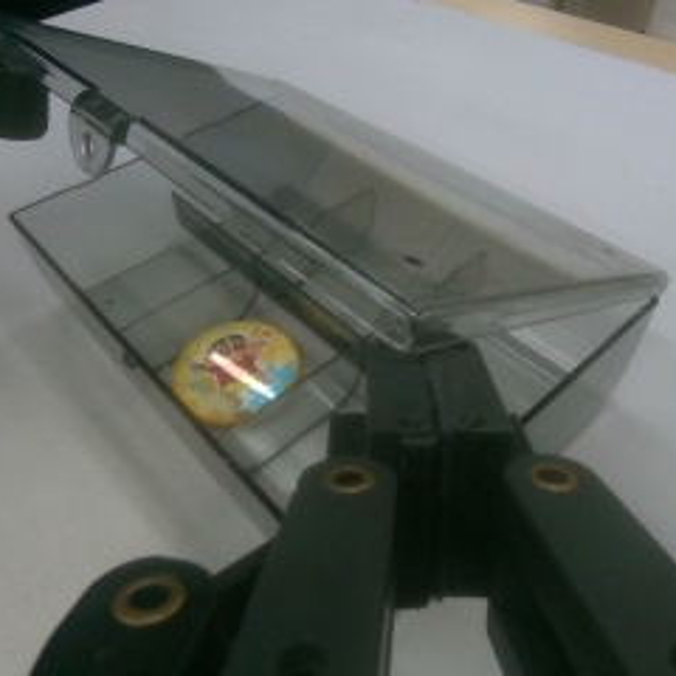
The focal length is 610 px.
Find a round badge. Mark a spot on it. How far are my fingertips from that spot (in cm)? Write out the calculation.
Where the fingertips would meet: pixel (410, 373), depth ~ 11.2 cm
Round badge: pixel (238, 361), depth ~ 21.3 cm
Forward = object depth - fingertip depth = 21.3 - 11.2 = 10.1 cm
Right of the fingertips ~ -5.2 cm
Down from the fingertips ~ 0.2 cm
Total distance = sqrt(forward**2 + right**2 + down**2) = sqrt(10.1**2 + (-5.2)**2 + 0.2**2) = 11.4 cm
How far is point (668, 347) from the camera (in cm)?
22.5
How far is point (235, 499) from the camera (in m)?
0.188
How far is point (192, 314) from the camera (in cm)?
23.8
